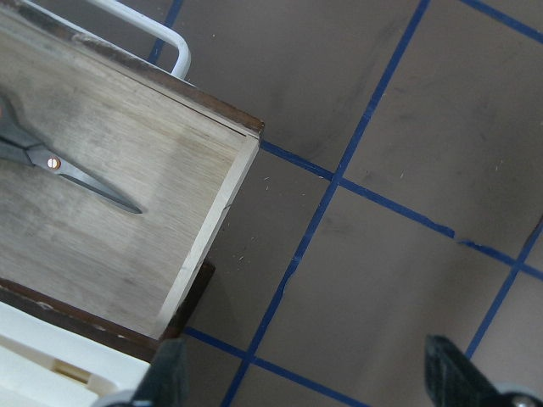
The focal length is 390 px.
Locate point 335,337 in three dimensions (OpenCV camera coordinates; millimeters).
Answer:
(75, 158, 470)

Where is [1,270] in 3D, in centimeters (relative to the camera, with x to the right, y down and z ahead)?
(-22.8, 5.6, 33.0)

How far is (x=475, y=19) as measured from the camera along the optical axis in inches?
16.92

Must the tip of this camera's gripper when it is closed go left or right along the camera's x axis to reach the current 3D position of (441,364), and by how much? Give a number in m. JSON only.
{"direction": "right", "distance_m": 0.044}

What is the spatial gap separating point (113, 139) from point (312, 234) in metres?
0.24

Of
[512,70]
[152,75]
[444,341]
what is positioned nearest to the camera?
[444,341]

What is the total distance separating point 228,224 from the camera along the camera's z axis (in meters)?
0.46

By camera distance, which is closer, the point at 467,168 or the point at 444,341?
the point at 444,341

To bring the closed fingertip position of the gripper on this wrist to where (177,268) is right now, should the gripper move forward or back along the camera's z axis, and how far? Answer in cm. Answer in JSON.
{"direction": "forward", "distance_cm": 17.3}

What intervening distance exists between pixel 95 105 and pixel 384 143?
299 mm

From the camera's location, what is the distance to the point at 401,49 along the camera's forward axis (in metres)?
0.43

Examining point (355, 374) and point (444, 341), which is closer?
point (444, 341)

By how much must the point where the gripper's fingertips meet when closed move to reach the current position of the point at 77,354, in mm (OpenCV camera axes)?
(-137, 38, 90)

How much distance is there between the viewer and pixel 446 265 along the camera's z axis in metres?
0.46

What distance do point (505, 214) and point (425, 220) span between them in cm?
9.3

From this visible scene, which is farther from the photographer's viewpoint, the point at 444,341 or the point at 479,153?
the point at 479,153

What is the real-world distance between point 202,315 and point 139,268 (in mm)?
158

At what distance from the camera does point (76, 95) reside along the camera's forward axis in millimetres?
327

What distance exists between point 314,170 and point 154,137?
190mm

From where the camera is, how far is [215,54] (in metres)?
0.44

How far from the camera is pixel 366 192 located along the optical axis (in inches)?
17.78

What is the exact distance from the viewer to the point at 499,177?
45.0 centimetres

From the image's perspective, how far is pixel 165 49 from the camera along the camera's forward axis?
1.429 feet

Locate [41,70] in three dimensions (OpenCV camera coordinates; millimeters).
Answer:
(-192, -112, 326)

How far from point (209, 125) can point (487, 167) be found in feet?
1.08

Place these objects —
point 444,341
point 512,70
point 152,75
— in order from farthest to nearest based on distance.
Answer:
1. point 512,70
2. point 152,75
3. point 444,341

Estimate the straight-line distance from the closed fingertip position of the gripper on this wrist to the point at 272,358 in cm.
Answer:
33.7
